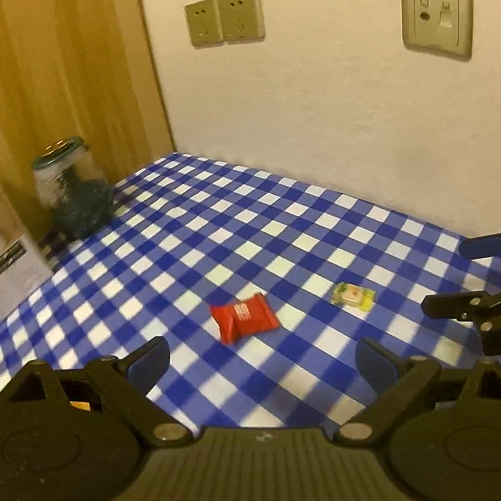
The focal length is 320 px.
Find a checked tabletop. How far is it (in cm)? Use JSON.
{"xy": [228, 232], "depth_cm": 46.4}
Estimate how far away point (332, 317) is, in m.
0.33
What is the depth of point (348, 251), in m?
0.40
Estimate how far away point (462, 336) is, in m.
0.28
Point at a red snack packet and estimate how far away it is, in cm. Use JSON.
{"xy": [244, 323], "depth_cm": 31.8}
